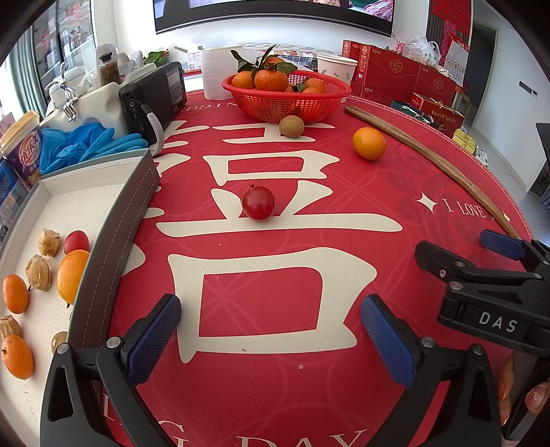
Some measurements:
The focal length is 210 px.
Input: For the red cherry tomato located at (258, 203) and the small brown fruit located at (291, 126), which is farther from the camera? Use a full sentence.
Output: Between the red cherry tomato located at (258, 203) and the small brown fruit located at (291, 126), the one lying at greater depth is the small brown fruit.
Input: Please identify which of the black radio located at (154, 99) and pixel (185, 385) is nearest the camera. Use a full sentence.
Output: Between the black radio located at (154, 99) and pixel (185, 385), the one closer to the camera is pixel (185, 385).
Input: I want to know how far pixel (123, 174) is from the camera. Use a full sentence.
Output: Relative to the camera, pixel (123, 174) sits at a depth of 16.4cm.
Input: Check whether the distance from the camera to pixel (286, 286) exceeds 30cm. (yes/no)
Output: no
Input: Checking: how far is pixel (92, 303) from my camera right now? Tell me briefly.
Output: The depth of pixel (92, 303) is 7.9cm.
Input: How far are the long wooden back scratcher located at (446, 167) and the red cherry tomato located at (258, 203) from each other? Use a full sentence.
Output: The estimated distance from the red cherry tomato located at (258, 203) to the long wooden back scratcher located at (446, 167) is 25.2cm.
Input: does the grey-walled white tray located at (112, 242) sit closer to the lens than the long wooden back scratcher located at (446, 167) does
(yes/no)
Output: yes
